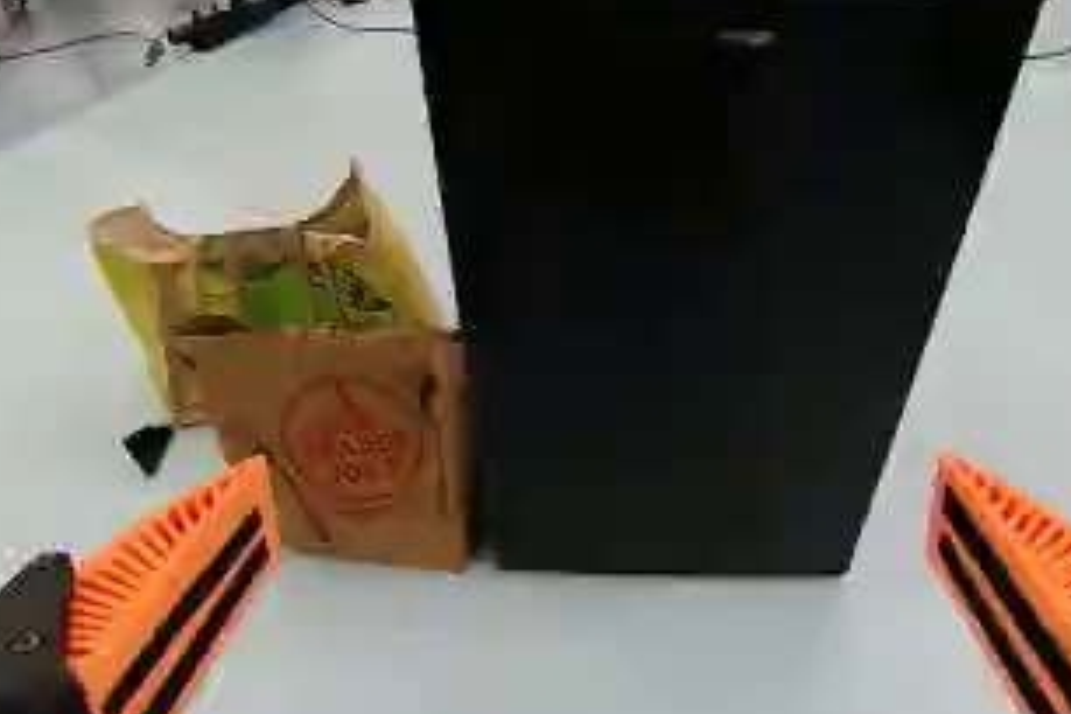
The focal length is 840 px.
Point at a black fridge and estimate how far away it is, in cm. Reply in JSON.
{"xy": [719, 50], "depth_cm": 60.8}
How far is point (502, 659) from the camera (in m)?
0.97
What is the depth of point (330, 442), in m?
1.02
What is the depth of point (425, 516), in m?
1.04
